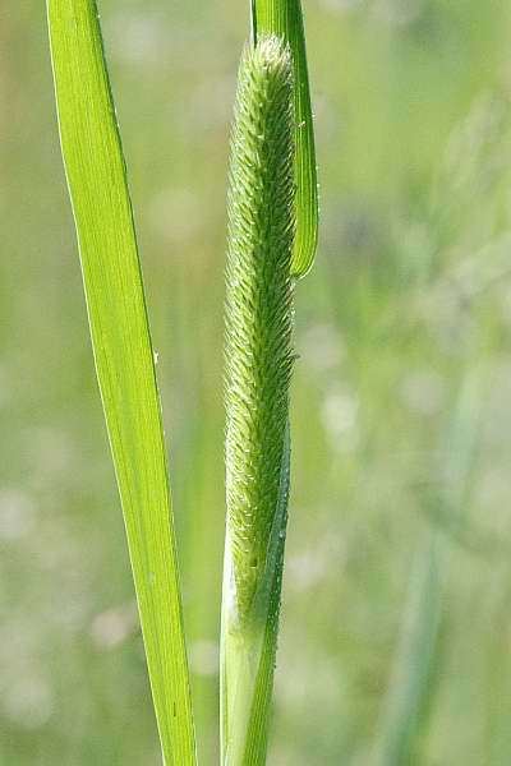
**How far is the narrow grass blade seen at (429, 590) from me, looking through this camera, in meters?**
0.28

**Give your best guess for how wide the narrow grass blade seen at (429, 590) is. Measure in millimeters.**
5

